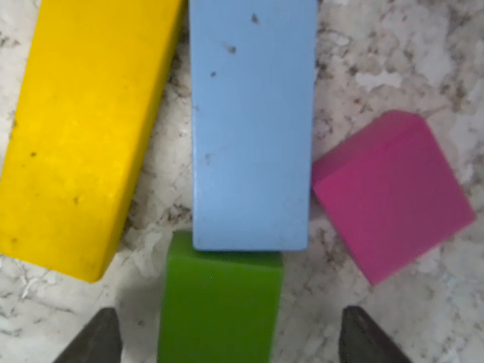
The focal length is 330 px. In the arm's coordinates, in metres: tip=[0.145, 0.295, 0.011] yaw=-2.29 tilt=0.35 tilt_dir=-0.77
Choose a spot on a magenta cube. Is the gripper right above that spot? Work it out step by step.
Magenta cube: at (385, 186)
Where the gripper would land: (223, 330)
Gap right in the image ≈ 0.038 m
Gap up in the image ≈ 0.041 m
Image right, in the arm's axes = (cos(yaw), sin(yaw)) = (cos(-2.29), sin(-2.29)) = (-0.659, -0.752)
Image up, in the arm's axes = (-sin(yaw), cos(yaw)) = (0.752, -0.659)
Move = gap right × image right + gap up × image up = 0.038 × (-0.659, -0.752) + 0.041 × (0.752, -0.659) = (0.006, -0.056) m
Target = tip + move = (0.145, 0.295) + (0.006, -0.056) = (0.151, 0.239) m
Length of the move = √(0.006² + (-0.056)²) = 0.056 m
Lined up (within 0.02 m)? 0.056 ≥ 0.02, so no
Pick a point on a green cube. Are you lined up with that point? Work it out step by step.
Green cube: at (224, 287)
Where the gripper would land: (223, 330)
Gap right in the image ≈ 0.000 m
Gap up in the image ≈ 0.017 m
Image right, in the arm's axes = (cos(yaw), sin(yaw)) = (cos(-2.29), sin(-2.29)) = (-0.659, -0.752)
Image up, in the arm's axes = (-sin(yaw), cos(yaw)) = (0.752, -0.659)
Move = gap right × image right + gap up × image up = 0.000 × (-0.659, -0.752) + 0.017 × (0.752, -0.659) = (0.013, -0.011) m
Target = tip + move = (0.145, 0.295) + (0.013, -0.011) = (0.158, 0.284) m
Length of the move = √(0.013² + (-0.011)²) = 0.017 m
Lined up (within 0.02 m)? 0.017 < 0.02, so yes
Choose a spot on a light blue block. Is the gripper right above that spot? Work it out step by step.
Light blue block: at (253, 15)
Where the gripper would land: (223, 330)
Gap right in the image ≈ 0.006 m
Gap up in the image ≈ 0.078 m
Image right, in the arm's axes = (cos(yaw), sin(yaw)) = (cos(-2.29), sin(-2.29)) = (-0.659, -0.752)
Image up, in the arm's axes = (-sin(yaw), cos(yaw)) = (0.752, -0.659)
Move = gap right × image right + gap up × image up = 0.006 × (-0.659, -0.752) + 0.078 × (0.752, -0.659) = (0.055, -0.056) m
Target = tip + move = (0.145, 0.295) + (0.055, -0.056) = (0.200, 0.239) m
Length of the move = √(0.055² + (-0.056)²) = 0.078 m
Lined up (within 0.02 m)? 0.078 ≥ 0.02, so no
